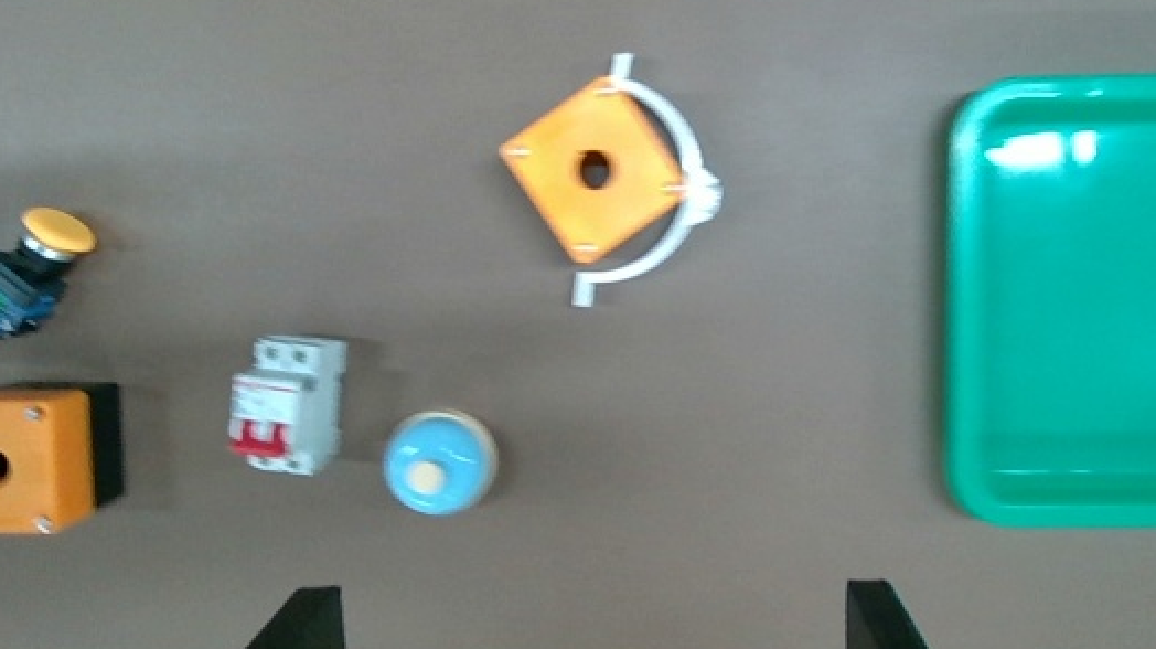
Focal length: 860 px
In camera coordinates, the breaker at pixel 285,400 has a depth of 48 cm.
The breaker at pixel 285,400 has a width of 6 cm.
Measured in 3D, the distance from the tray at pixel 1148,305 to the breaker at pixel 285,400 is 51 cm.
